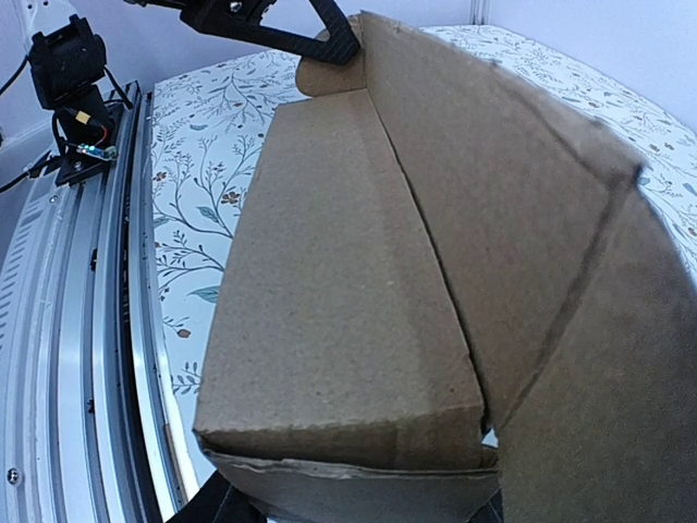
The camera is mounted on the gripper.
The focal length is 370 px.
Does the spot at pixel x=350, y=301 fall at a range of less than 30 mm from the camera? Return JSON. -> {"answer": false}
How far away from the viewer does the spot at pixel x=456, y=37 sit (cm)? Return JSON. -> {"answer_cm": 58.0}
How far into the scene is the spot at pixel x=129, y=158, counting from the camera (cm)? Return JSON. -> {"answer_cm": 35.1}
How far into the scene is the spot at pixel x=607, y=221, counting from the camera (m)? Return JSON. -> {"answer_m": 0.035}
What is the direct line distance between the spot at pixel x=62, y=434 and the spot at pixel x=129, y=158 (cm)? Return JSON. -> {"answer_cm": 30.1}
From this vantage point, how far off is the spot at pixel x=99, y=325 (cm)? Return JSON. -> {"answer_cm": 20.2}
